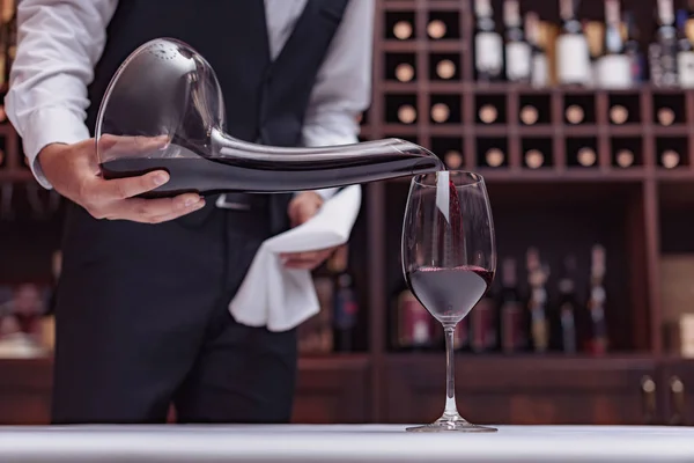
Measured from the camera, the farther of the wine bottle located at (597, 303) and the black trousers located at (165, 324) is the wine bottle.
The actual distance between the glass wine decanter located at (200, 142) and the wine glass located at (448, 263) is close to 0.26 m.
How much farther the spot at (581, 149) is than the white cloth napkin located at (293, 285) from the camera: 1.43 m.
